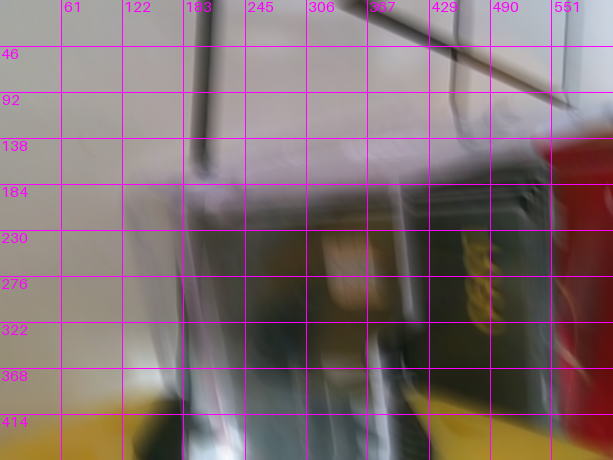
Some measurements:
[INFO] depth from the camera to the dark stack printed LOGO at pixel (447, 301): 9 centimetres
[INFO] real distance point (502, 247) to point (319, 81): 7 centimetres
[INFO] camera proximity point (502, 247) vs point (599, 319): point (502, 247)
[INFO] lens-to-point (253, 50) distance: 12 centimetres
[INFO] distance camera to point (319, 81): 13 centimetres
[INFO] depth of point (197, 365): 11 centimetres
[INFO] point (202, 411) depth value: 11 centimetres
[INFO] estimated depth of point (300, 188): 9 centimetres
